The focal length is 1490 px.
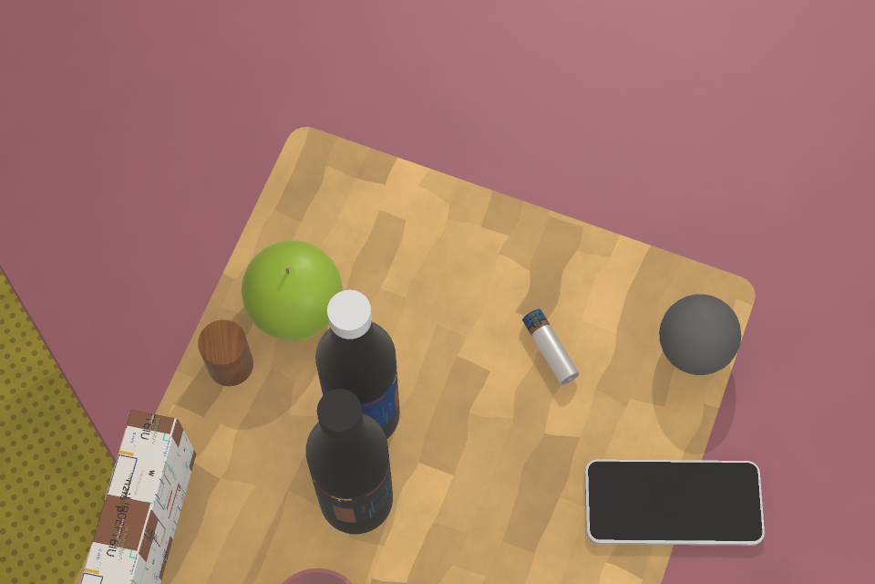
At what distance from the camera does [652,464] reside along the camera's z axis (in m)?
1.215

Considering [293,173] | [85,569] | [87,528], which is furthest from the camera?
[87,528]

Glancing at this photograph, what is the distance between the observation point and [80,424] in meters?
2.190

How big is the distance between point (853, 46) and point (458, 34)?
1.194ft

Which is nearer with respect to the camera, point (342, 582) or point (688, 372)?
point (342, 582)

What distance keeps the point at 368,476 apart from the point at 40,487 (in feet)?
3.979

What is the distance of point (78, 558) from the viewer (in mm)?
2115

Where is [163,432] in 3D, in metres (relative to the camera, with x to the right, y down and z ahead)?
(-0.208, 0.106, 1.132)

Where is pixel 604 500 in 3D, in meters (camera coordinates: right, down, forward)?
(0.135, 0.168, 1.204)

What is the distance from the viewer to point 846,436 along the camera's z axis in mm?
1233

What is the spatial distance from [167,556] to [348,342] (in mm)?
274

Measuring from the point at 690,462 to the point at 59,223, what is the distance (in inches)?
22.80

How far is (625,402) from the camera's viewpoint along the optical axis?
4.080ft

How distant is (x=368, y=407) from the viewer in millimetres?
1134

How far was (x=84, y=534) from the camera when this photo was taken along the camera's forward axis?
6.983 ft

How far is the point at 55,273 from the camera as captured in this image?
1.288 m

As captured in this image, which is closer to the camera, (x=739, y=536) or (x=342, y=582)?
(x=342, y=582)
